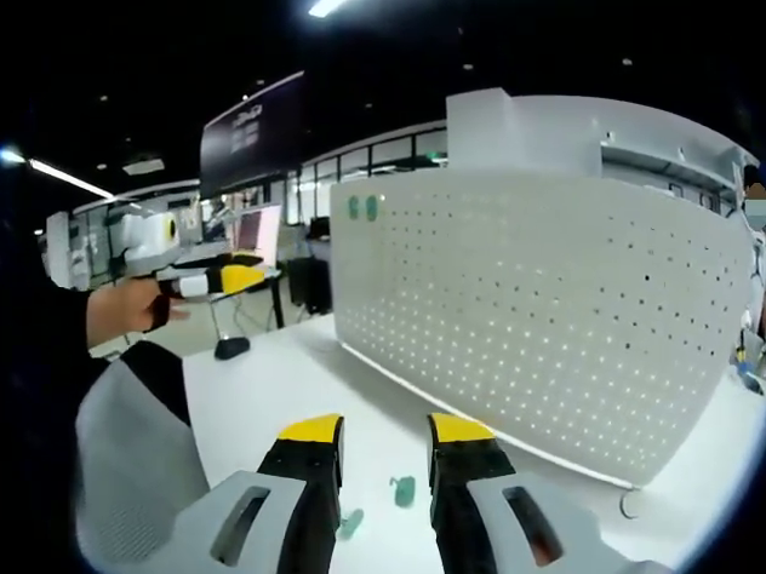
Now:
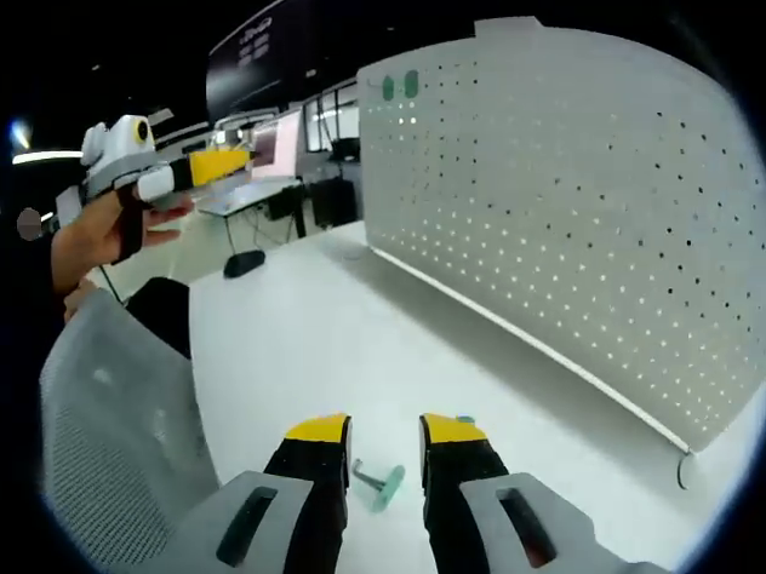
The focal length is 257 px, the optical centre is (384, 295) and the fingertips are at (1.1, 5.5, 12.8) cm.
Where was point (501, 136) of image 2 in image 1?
[459, 250]
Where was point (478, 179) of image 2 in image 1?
[437, 288]
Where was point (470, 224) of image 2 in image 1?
[428, 327]
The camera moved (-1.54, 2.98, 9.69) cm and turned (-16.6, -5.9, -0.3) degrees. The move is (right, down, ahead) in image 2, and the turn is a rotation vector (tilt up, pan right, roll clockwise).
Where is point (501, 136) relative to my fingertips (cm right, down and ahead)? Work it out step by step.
Match in image 1: (459, 250)
Lens distortion: too large to triangulate
Depth by eye ≈ 21.7 cm
Right of the camera ≈ 12.5 cm
Down from the camera ≈ -17.2 cm
Offset = (right, down, depth) - fingertips = (12.5, -17.2, 21.7) - (1.1, 5.5, 12.8) = (11.4, -22.7, 8.9) cm
Between the fingers? no
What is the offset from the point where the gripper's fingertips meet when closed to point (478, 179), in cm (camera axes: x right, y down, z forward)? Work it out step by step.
Match in image 1: (437, 288)
Lens distortion: too large to triangulate
Depth by eye ≈ 26.8 cm
Right of the camera ≈ 11.0 cm
Down from the camera ≈ -13.7 cm
Offset = (right, down, depth) - fingertips = (11.0, -13.7, 26.8) - (1.1, 5.5, 12.8) = (9.9, -19.2, 14.0) cm
Between the fingers? no
